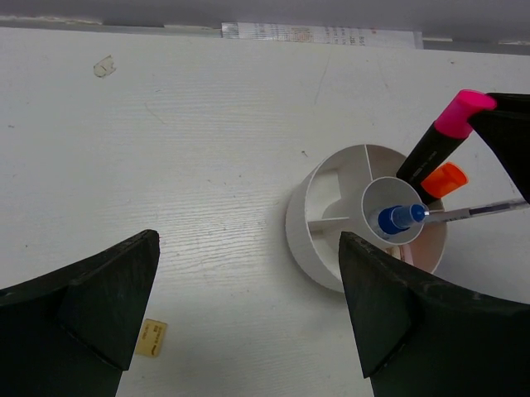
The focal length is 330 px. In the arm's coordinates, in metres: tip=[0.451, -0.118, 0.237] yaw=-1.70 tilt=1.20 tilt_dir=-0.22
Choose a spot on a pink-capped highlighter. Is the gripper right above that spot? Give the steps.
Pink-capped highlighter: pixel (445, 134)
Where the gripper would land: (210, 275)
Offset right in the picture: about 0.156 m
Offset up in the picture: about 0.092 m
Picture right, in the arm's axes = (cos(yaw), sin(yaw)) = (cos(-1.70), sin(-1.70)) = (-0.129, -0.992)
Picture up, in the arm's axes = (-sin(yaw), cos(yaw)) = (0.992, -0.129)
Move = offset right * picture right + offset up * picture up = 0.156 * (-0.129, -0.992) + 0.092 * (0.992, -0.129) = (0.071, -0.167) m
Target = tip + move = (0.451, -0.118) + (0.071, -0.167) = (0.522, -0.285) m
Length of the move = sqrt(0.071^2 + (-0.167)^2) = 0.181 m
Lined up (within 0.02 m)? 0.181 >= 0.02, so no
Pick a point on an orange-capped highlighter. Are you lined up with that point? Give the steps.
Orange-capped highlighter: pixel (448, 177)
Where the gripper would land: (210, 275)
Offset right in the picture: about 0.200 m
Offset up in the picture: about 0.080 m
Picture right, in the arm's axes = (cos(yaw), sin(yaw)) = (cos(-1.70), sin(-1.70)) = (-0.129, -0.992)
Picture up, in the arm's axes = (-sin(yaw), cos(yaw)) = (0.992, -0.129)
Move = offset right * picture right + offset up * picture up = 0.200 * (-0.129, -0.992) + 0.080 * (0.992, -0.129) = (0.054, -0.209) m
Target = tip + move = (0.451, -0.118) + (0.054, -0.209) = (0.505, -0.327) m
Length of the move = sqrt(0.054^2 + (-0.209)^2) = 0.216 m
Lined up (within 0.02 m)? 0.216 >= 0.02, so no
